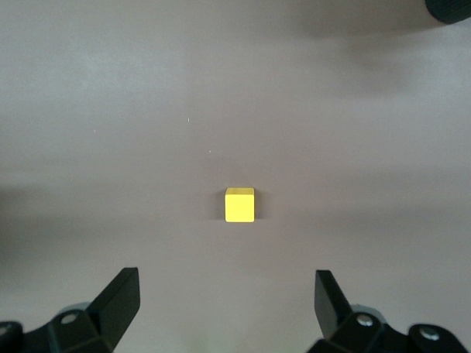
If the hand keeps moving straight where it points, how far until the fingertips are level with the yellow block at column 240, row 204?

35 centimeters

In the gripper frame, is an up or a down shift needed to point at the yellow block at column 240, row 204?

Down

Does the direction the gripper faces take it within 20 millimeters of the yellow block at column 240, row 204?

Nope

